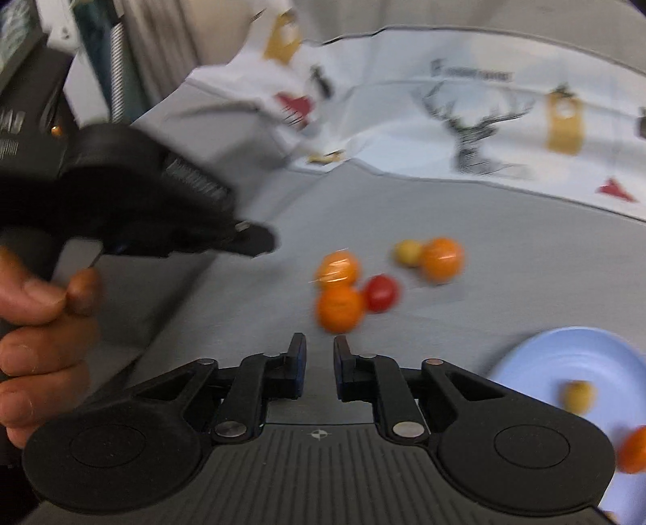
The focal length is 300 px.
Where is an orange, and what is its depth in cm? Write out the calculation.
Pixel: (339, 307)
Opposite edges: (316, 309), (364, 309)
Size in the image = 364 − 316 = 48 px
Real size ≈ 3.8 cm
Depth = focal length × real size ÷ size in the image = 300 × 3.8 ÷ 48 = 23.8 cm
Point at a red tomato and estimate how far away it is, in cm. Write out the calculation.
Pixel: (382, 288)
Opposite edges: (378, 275), (385, 310)
Size in the image = √((385 − 378)² + (310 − 275)²) = 36 px
Real size ≈ 2.9 cm
Depth = focal length × real size ÷ size in the image = 300 × 2.9 ÷ 36 = 24.2 cm
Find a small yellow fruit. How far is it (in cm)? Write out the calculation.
Pixel: (407, 252)
Opposite edges: (405, 265), (409, 239)
Size in the image = √((409 − 405)² + (265 − 239)²) = 26 px
Real size ≈ 2.4 cm
Depth = focal length × real size ÷ size in the image = 300 × 2.4 ÷ 26 = 27.7 cm
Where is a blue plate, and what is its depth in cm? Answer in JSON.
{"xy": [555, 358], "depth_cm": 17.1}
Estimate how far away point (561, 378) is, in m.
0.16
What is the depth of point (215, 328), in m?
0.26
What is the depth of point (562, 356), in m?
0.17
